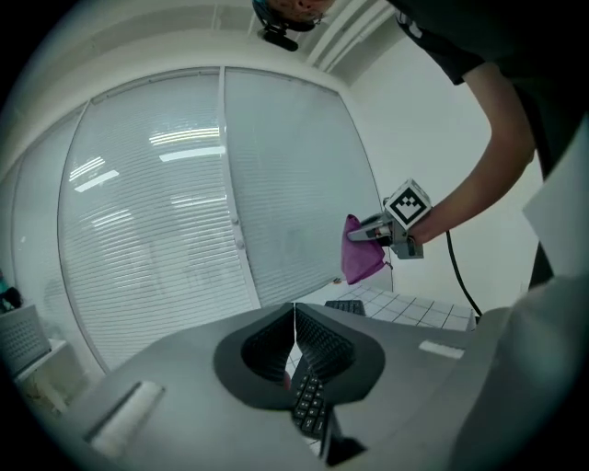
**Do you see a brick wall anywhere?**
no

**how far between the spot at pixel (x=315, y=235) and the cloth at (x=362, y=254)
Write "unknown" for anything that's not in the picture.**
Looks like 0.415 m.

